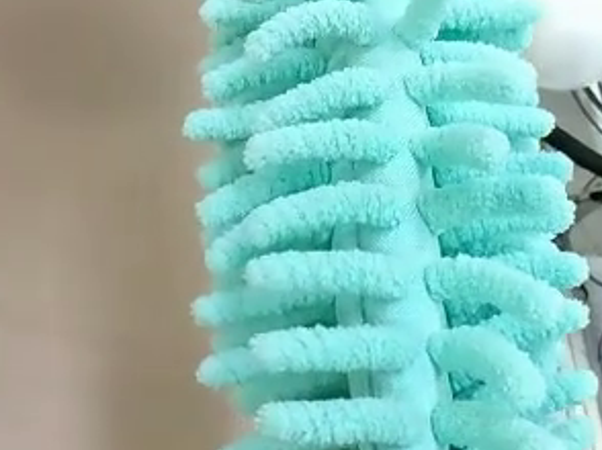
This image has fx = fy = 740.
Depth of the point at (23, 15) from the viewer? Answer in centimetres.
57.4 centimetres
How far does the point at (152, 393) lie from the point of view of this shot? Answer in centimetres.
48.2 centimetres
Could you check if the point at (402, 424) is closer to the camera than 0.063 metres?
No
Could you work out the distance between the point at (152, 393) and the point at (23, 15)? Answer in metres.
0.329 metres
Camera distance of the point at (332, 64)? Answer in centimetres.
12.0 centimetres
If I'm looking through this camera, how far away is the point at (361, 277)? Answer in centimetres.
10.8 centimetres
